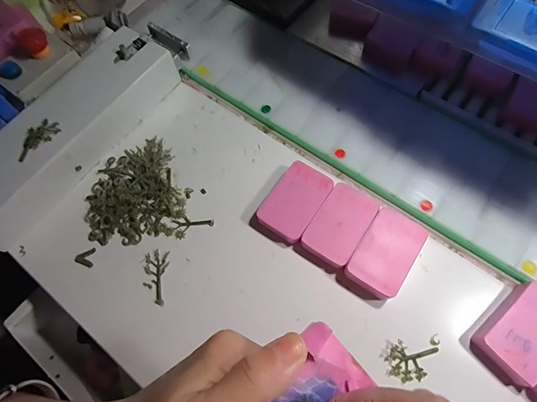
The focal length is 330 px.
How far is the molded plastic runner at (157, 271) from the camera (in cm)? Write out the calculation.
Edges: (167, 251), (160, 306)
Physical span ≈ 5.1 cm
Span in the image = √((167 - 160)² + (306 - 251)²) = 55 px
Distance from the camera = focal length × physical span / span in the image = 330 × 5.1 / 55 = 30.6 cm
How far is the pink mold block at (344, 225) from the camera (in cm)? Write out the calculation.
Edges: (359, 190), (318, 258)
Physical span ≈ 7.2 cm
Span in the image = √((359 - 318)² + (258 - 190)²) = 79 px
Distance from the camera = focal length × physical span / span in the image = 330 × 7.2 / 79 = 30.1 cm
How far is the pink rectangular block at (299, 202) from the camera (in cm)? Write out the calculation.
Edges: (315, 169), (273, 232)
Physical span ≈ 7.3 cm
Span in the image = √((315 - 273)² + (232 - 169)²) = 76 px
Distance from the camera = focal length × physical span / span in the image = 330 × 7.3 / 76 = 31.7 cm
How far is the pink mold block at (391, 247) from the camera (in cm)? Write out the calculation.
Edges: (409, 218), (365, 290)
Physical span ≈ 7.4 cm
Span in the image = √((409 - 365)² + (290 - 218)²) = 84 px
Distance from the camera = focal length × physical span / span in the image = 330 × 7.4 / 84 = 29.1 cm
